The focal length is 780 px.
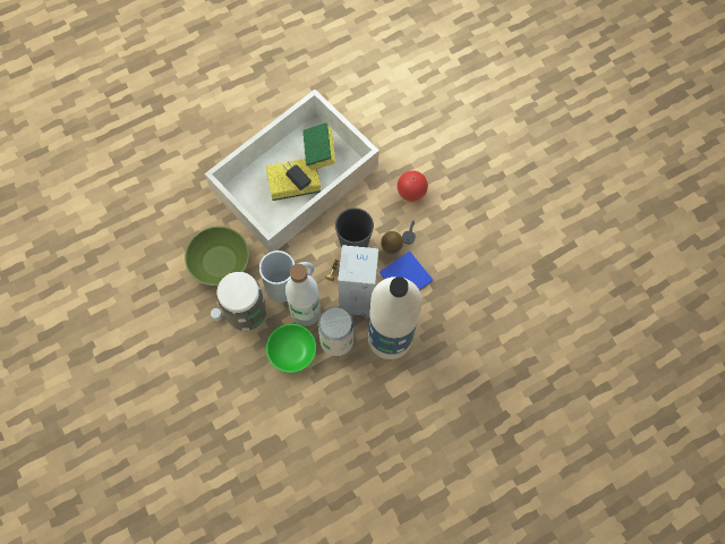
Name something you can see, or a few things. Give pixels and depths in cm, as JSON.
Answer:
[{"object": "bowl", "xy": [290, 348], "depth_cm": 154.0}, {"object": "tile", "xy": [408, 270], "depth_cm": 159.9}, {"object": "charger", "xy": [297, 176], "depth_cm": 160.9}, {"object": "cup", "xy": [354, 228], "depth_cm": 159.8}]

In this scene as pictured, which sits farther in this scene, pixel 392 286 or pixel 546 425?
pixel 546 425

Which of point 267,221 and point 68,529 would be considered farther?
point 267,221

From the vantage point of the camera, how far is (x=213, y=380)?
152.0 cm

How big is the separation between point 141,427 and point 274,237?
445mm

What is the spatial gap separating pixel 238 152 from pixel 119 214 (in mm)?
285

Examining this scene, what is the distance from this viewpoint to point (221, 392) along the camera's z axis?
1512mm

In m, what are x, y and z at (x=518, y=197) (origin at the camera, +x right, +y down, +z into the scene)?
(0.332, -0.158, 1.668)

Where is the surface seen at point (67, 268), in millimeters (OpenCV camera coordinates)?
(-603, -8, 1597)

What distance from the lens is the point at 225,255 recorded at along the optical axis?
63.28 inches

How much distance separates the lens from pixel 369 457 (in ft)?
4.83

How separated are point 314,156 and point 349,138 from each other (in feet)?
0.34

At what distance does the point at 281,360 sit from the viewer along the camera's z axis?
1530 millimetres

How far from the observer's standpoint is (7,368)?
1522mm

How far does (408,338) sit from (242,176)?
530 mm

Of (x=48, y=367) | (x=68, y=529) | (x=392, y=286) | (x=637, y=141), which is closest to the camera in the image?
(x=392, y=286)

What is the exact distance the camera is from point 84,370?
59.99 inches

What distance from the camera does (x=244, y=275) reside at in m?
1.46
